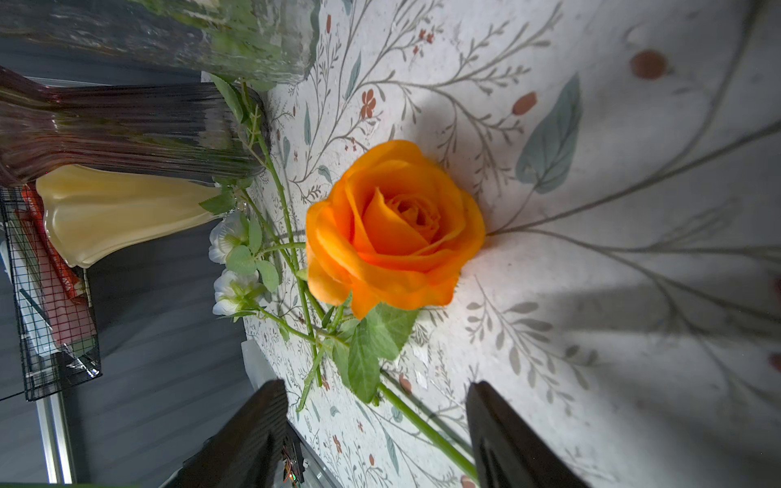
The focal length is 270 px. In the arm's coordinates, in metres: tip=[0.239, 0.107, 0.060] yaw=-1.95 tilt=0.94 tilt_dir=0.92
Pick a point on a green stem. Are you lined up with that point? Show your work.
Green stem: at (397, 402)
Spot straight below the gripper: (476, 337)
Offset right in the image ≈ -0.049 m
Offset up in the image ≈ -0.068 m
Image right, in the arm's axes = (cos(yaw), sin(yaw)) = (cos(-1.95), sin(-1.95)) = (-0.370, -0.929)
Image up, in the arm's axes = (-sin(yaw), cos(yaw)) = (0.929, -0.370)
Move = offset right * image right + offset up * image up = -0.049 * (-0.370, -0.929) + (-0.068) * (0.929, -0.370) = (-0.045, 0.071) m
Goal = tip + move = (0.239, 0.107) + (-0.045, 0.071) = (0.194, 0.178) m
Distance to move = sqrt((-0.045)^2 + 0.071^2) = 0.084 m
Lined up (within 0.02 m)? 0.084 >= 0.02, so no
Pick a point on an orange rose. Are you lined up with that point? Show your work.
Orange rose: at (397, 229)
Spot straight below the gripper: (476, 337)
Offset right in the image ≈ -0.010 m
Offset up in the image ≈ 0.052 m
Image right, in the arm's axes = (cos(yaw), sin(yaw)) = (cos(-1.95), sin(-1.95)) = (-0.370, -0.929)
Image up, in the arm's axes = (-sin(yaw), cos(yaw)) = (0.929, -0.370)
Move = offset right * image right + offset up * image up = -0.010 * (-0.370, -0.929) + 0.052 * (0.929, -0.370) = (0.052, -0.010) m
Goal = tip + move = (0.239, 0.107) + (0.052, -0.010) = (0.291, 0.097) m
Distance to move = sqrt(0.052^2 + (-0.010)^2) = 0.053 m
Lined up (within 0.02 m)? 0.053 >= 0.02, so no
